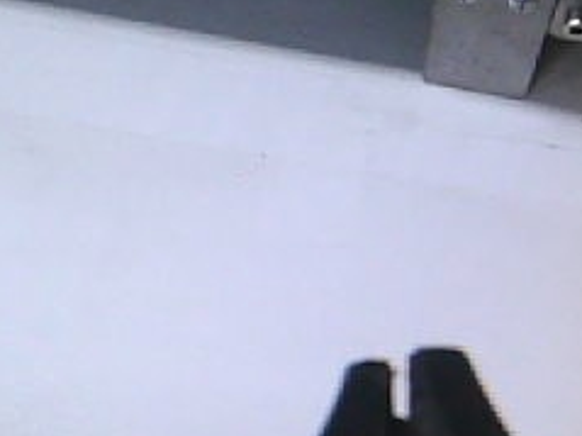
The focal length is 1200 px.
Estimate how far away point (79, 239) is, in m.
0.35
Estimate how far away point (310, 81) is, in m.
0.38
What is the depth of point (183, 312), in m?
0.35
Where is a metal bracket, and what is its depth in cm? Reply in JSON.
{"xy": [493, 15], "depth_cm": 33.5}
